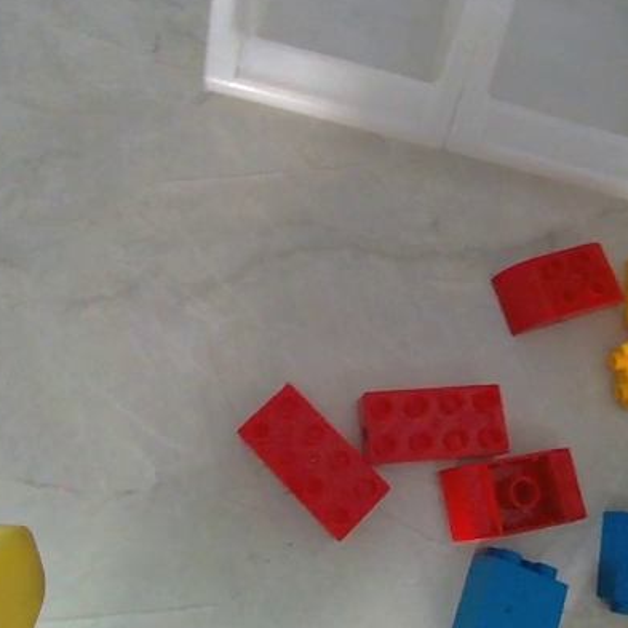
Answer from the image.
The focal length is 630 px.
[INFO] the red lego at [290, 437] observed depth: 26.7 centimetres
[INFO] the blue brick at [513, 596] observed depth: 24.9 centimetres
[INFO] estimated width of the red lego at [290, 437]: 3.0 centimetres
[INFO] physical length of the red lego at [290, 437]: 6.3 centimetres
